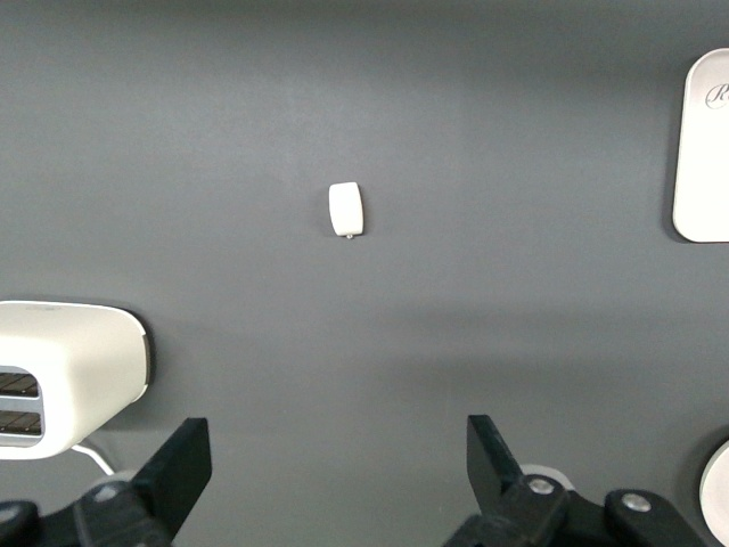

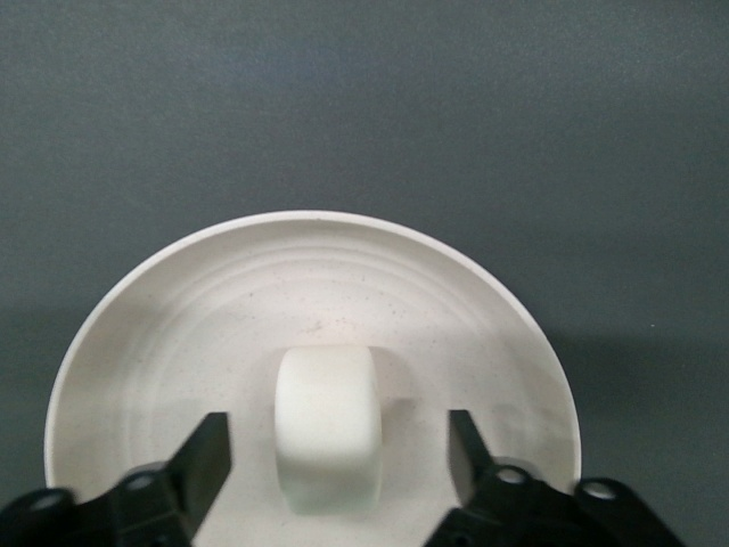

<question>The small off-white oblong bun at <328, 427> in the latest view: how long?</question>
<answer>58 millimetres</answer>
